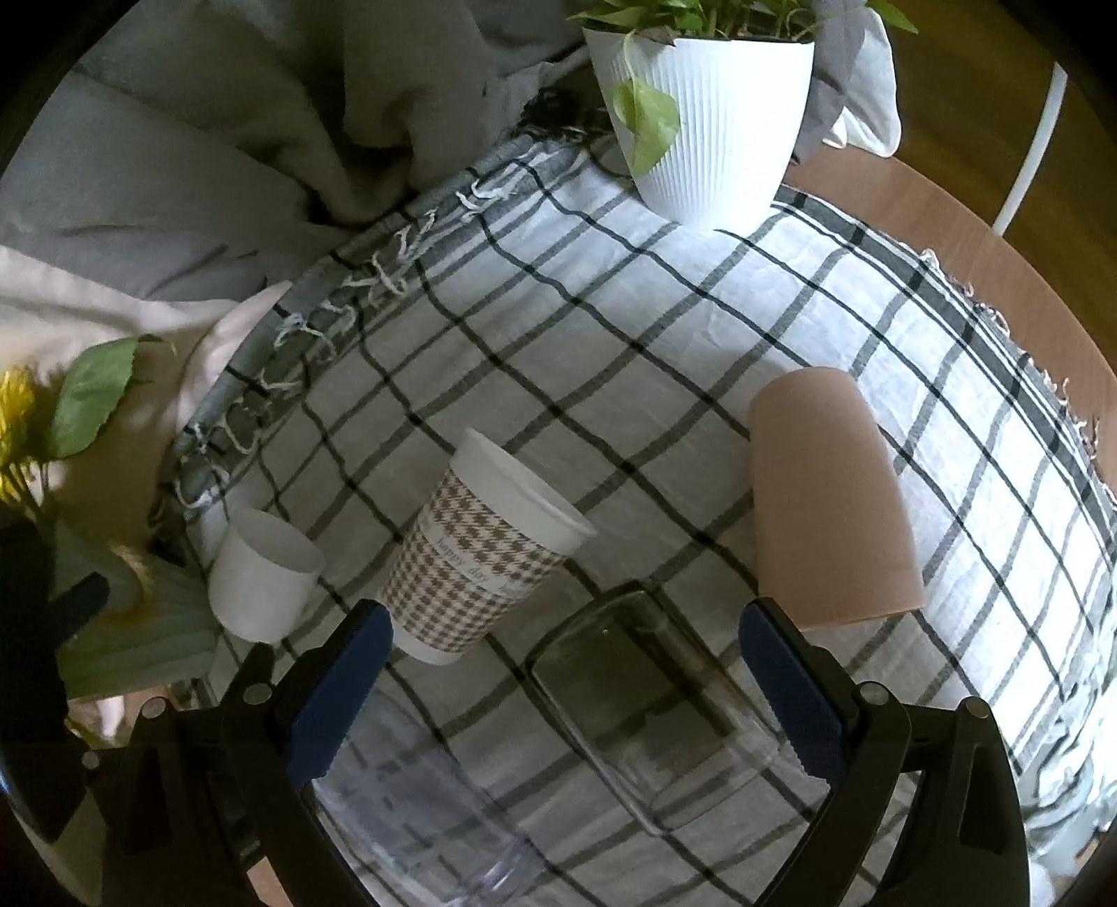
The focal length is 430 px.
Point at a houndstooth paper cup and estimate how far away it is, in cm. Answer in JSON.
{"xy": [494, 527], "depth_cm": 15.8}
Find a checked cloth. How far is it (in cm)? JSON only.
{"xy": [529, 307], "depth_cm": 26.5}
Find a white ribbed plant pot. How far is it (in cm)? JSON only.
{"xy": [715, 165], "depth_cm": 20.0}
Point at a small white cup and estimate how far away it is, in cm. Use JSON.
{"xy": [265, 571], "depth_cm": 18.8}
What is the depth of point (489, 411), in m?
0.25
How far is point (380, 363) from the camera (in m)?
0.28
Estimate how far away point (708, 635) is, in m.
0.19
